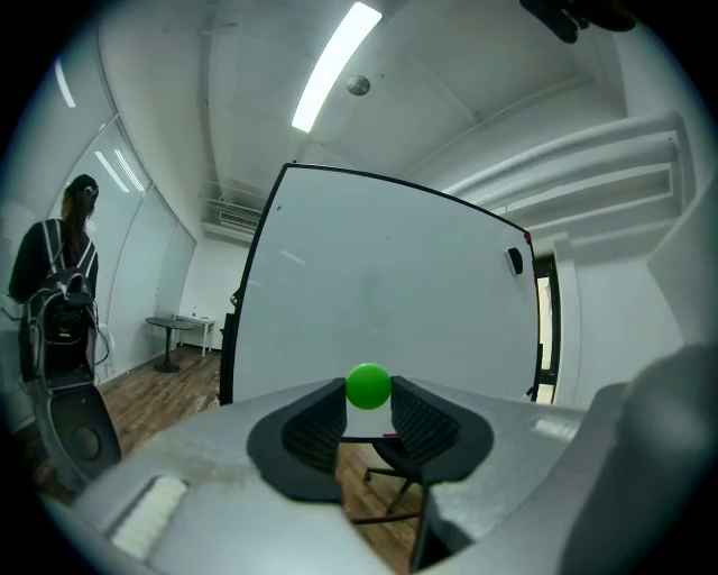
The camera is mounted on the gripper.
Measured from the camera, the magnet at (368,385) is 107 millimetres away.
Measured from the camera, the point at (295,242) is 494 millimetres away.
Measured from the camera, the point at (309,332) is 455 millimetres away.
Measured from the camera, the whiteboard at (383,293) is 505 millimetres away.
